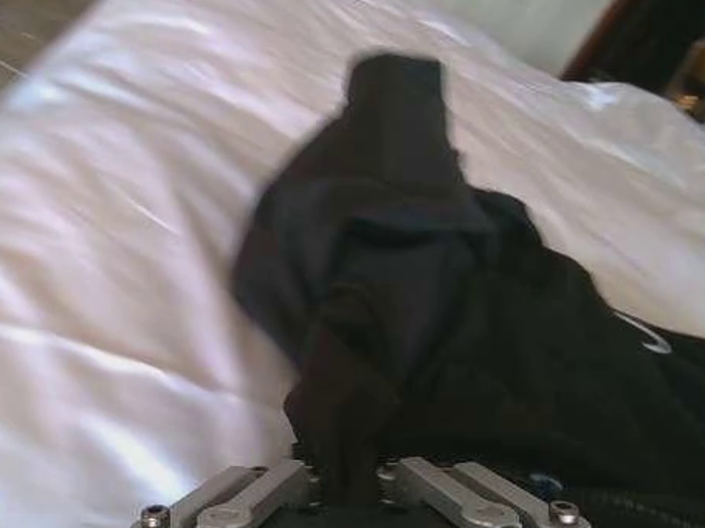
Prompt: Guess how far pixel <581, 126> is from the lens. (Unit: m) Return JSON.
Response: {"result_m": 1.219}

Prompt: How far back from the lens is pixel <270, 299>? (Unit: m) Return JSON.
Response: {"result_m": 0.264}

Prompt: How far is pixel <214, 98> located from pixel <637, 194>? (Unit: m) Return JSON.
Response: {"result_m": 0.704}

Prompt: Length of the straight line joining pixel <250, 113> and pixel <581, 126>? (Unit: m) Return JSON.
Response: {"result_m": 0.911}

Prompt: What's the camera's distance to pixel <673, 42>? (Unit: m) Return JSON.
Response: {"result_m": 3.579}

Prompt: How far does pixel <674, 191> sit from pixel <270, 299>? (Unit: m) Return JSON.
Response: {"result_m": 1.002}

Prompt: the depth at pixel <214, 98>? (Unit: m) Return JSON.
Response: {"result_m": 0.472}

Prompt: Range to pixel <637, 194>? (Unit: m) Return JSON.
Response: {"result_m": 0.941}

